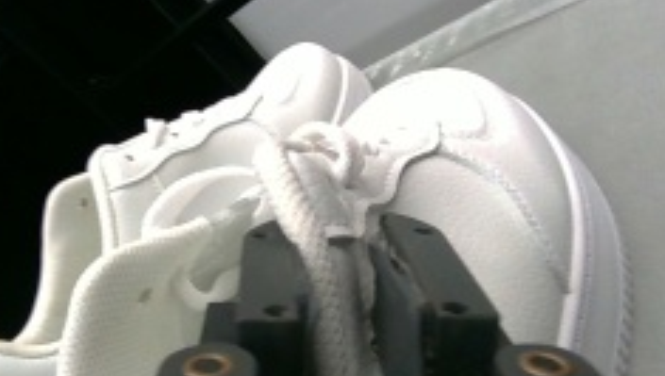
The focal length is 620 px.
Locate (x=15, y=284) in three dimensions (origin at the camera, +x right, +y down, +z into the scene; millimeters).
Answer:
(-643, 194, 1188)

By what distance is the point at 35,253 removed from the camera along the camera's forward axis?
1.24 metres

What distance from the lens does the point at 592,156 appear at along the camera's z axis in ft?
0.75

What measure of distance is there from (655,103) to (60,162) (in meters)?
1.32

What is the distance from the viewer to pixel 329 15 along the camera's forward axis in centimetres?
180.0

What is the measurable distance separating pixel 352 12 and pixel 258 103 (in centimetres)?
153.3

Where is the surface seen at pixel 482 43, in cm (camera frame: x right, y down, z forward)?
(7.7, -7.5, 33.3)

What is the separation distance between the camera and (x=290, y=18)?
6.026 feet

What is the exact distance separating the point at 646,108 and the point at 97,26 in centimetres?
135.6

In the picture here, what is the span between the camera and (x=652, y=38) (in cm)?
24.9

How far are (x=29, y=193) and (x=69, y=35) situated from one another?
373 mm

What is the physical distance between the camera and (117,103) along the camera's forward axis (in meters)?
1.41

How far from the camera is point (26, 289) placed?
120.4 centimetres

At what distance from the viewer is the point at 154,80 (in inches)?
57.24

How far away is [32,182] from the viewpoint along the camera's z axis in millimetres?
1267

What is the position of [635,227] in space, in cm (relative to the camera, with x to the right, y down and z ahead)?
(9.3, 1.3, 19.6)
